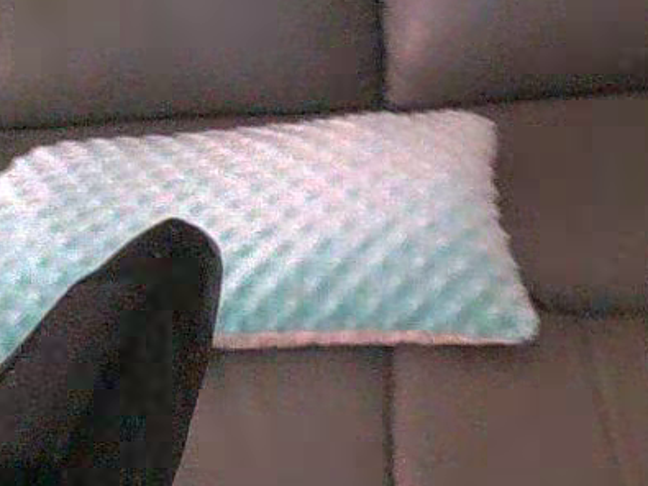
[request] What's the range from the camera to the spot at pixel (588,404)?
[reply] 40.9 cm
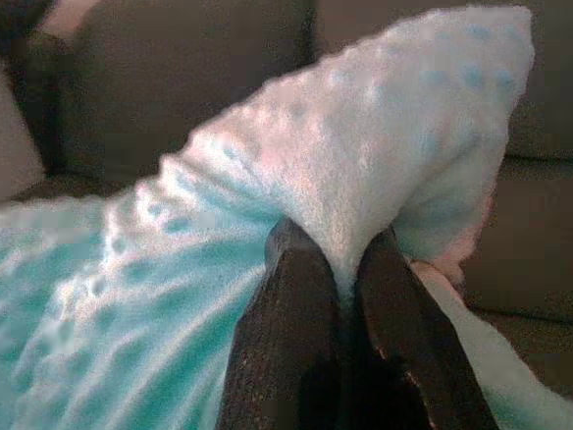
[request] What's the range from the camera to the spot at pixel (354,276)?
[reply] 7.3 cm
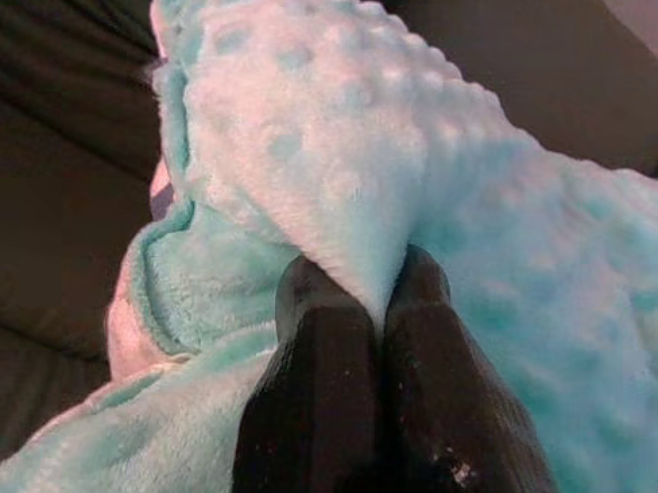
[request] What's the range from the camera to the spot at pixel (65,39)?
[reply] 61.5 cm
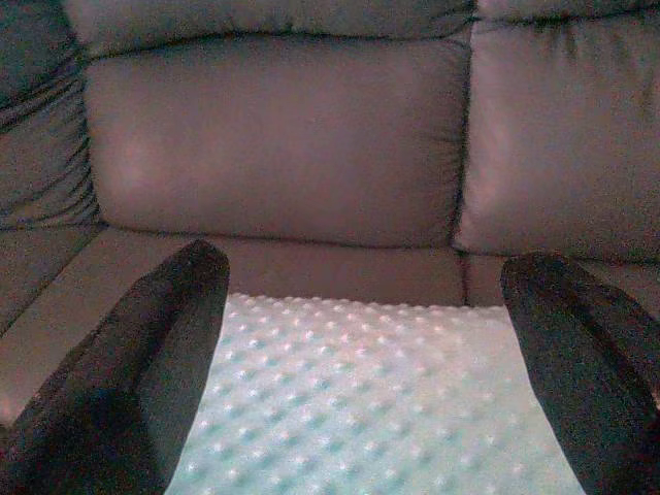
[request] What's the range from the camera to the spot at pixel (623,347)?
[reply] 6.3 cm
